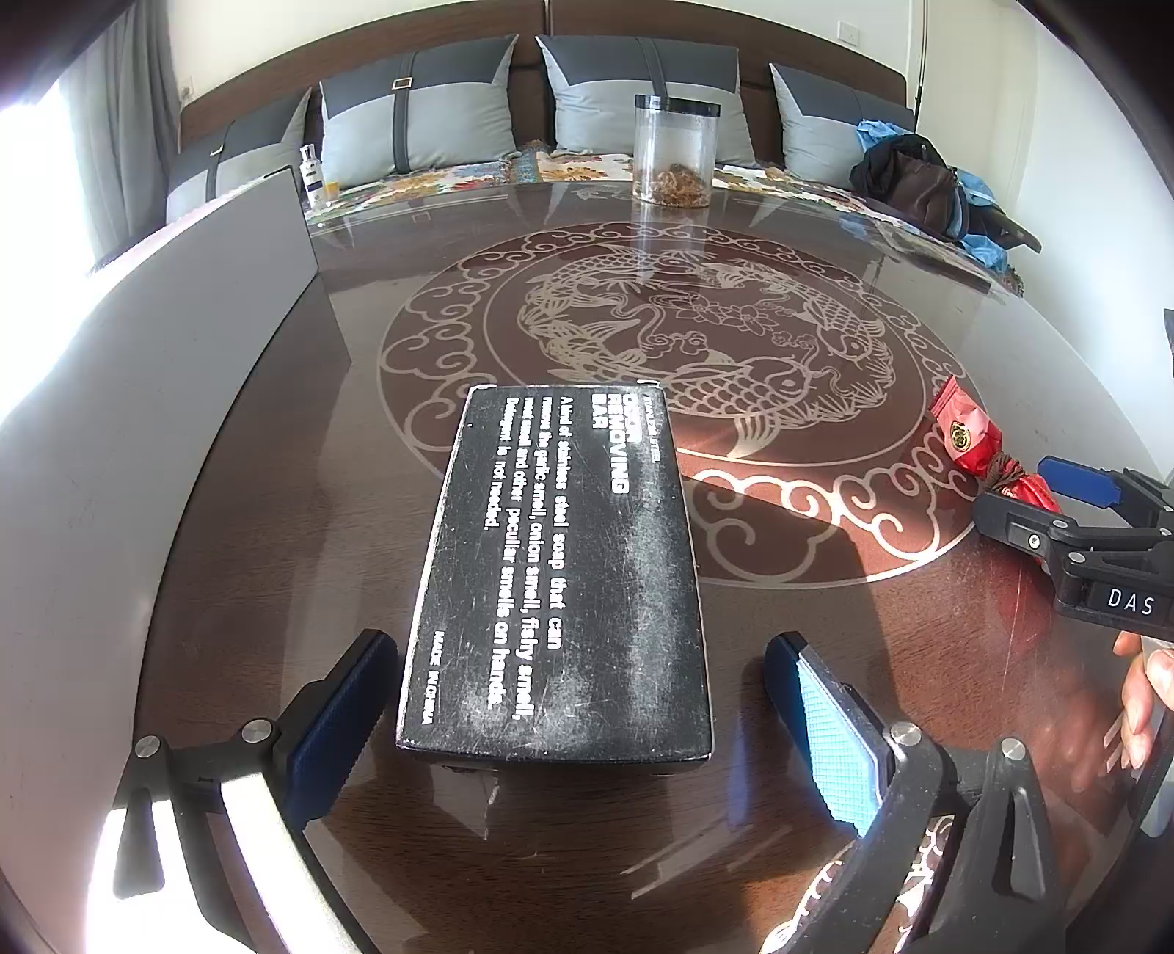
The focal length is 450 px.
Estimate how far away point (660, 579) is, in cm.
9.1
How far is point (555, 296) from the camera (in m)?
0.23
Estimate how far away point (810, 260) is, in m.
0.29
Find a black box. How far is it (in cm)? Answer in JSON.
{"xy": [556, 627], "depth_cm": 8.5}
